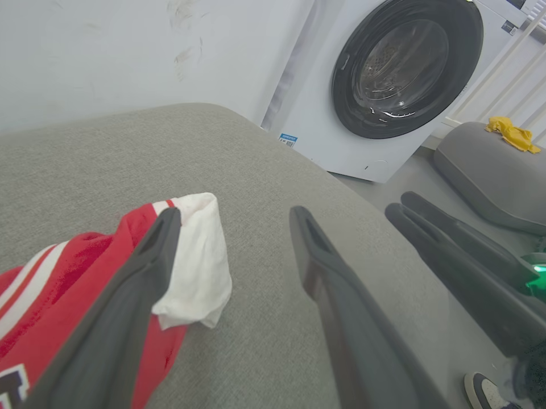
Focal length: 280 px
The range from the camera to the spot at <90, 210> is 22.5 centimeters.
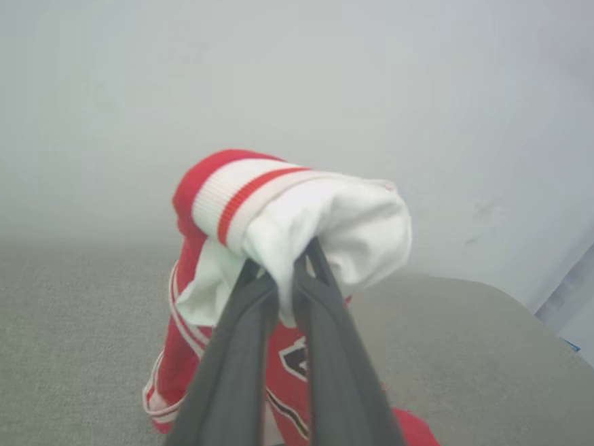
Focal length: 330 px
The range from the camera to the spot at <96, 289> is 38.4 centimeters.
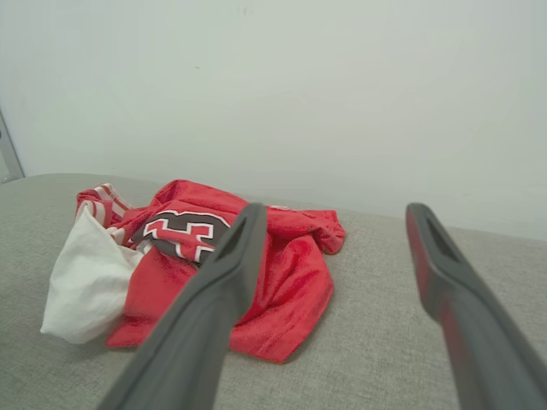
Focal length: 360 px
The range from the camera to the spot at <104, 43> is 72.6 centimeters.
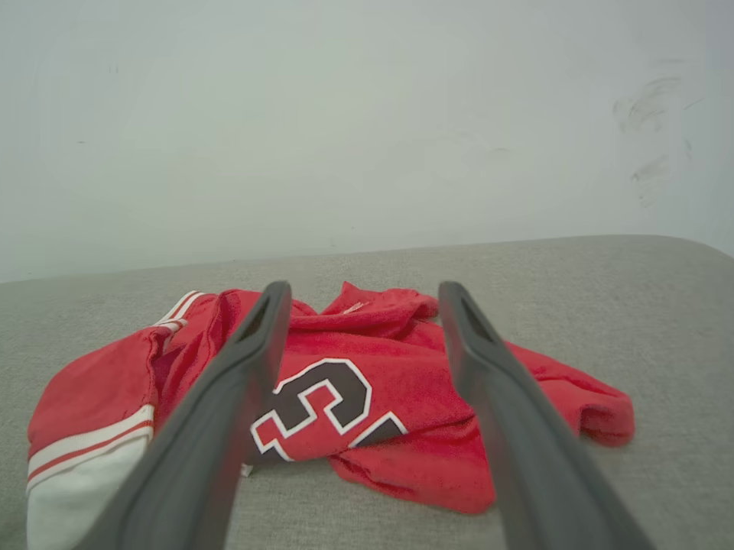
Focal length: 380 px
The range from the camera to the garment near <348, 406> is 20.3 centimeters.
